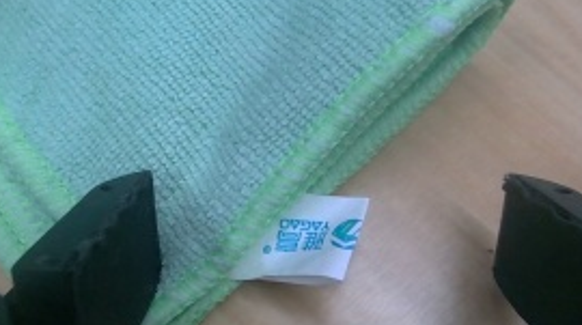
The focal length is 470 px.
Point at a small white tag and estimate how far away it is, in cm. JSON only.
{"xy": [302, 250], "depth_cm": 8.8}
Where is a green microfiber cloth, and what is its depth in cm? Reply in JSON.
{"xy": [216, 50], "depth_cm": 9.7}
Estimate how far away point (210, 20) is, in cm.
9.9
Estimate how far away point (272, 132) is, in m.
0.089
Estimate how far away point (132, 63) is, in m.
0.100
